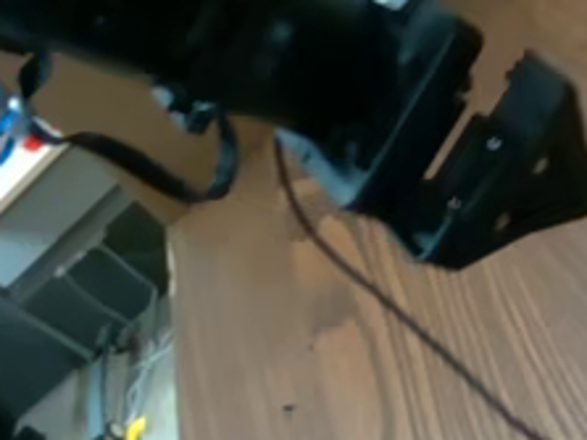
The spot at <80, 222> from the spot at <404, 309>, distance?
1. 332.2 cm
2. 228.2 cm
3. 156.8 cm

2

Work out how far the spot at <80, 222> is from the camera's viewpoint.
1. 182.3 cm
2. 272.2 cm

2

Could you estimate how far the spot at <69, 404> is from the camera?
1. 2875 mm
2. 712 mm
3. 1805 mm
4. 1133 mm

1

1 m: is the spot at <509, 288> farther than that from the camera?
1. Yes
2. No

2

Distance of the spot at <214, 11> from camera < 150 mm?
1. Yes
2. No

2

